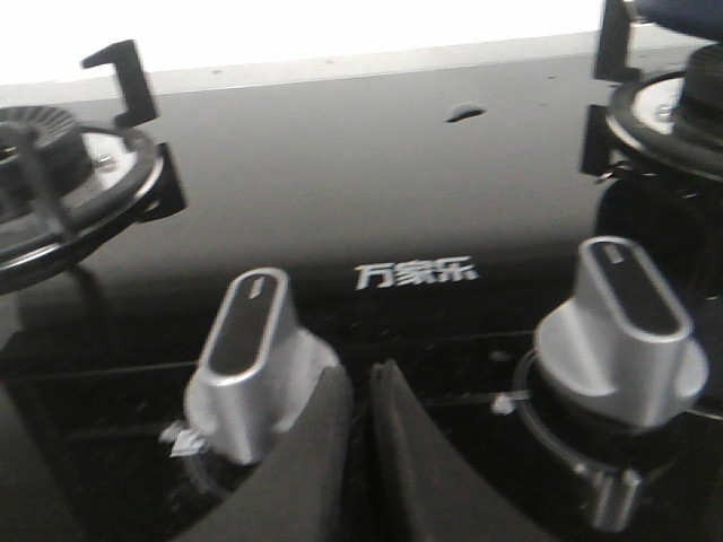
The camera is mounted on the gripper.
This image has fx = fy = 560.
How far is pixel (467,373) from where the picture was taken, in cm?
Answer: 17.7 cm
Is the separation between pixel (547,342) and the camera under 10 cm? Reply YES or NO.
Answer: NO
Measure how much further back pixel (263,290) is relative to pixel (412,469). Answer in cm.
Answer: 7.9 cm
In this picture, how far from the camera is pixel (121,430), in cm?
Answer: 17.1 cm
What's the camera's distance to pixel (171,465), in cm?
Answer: 15.9 cm
